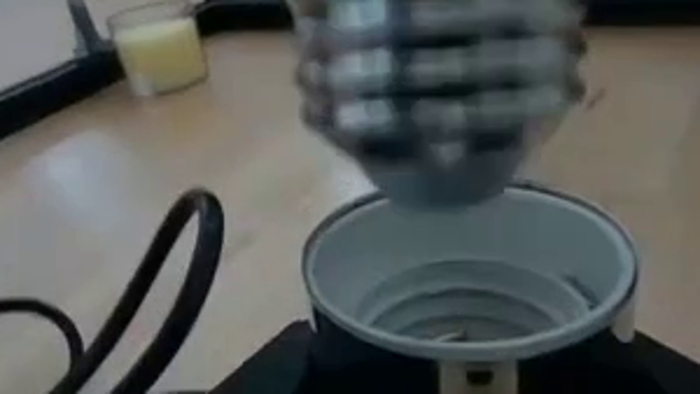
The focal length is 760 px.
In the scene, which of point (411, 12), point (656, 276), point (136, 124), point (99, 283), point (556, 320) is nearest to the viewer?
point (411, 12)

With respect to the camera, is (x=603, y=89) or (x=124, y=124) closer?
(x=603, y=89)

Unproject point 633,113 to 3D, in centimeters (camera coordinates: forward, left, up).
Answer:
(32.1, -12.3, 3.6)

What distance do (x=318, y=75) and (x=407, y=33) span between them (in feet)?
0.04

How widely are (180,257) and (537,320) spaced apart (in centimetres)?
19.5

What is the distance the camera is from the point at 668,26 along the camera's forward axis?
1.357 feet

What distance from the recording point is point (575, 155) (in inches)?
11.68

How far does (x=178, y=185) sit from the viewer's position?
33.3cm

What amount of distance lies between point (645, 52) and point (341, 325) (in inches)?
13.85

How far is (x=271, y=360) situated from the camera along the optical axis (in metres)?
0.09

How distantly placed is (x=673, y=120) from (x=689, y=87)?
38 mm

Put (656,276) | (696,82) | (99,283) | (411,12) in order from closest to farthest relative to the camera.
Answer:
(411,12)
(656,276)
(99,283)
(696,82)

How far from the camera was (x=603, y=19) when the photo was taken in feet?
1.41

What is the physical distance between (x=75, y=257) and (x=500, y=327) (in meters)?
0.23

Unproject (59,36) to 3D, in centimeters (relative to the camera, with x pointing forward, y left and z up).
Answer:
(62.0, 23.0, 12.8)

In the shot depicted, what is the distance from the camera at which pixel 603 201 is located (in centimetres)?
25.9

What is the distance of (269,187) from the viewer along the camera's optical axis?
31.7 centimetres

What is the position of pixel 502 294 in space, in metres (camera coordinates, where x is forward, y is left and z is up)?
(0.102, -0.021, -0.013)

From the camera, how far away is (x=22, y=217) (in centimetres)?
33.0

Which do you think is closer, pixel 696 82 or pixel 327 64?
pixel 327 64

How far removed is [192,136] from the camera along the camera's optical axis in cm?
38.8

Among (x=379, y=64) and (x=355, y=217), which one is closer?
(x=379, y=64)
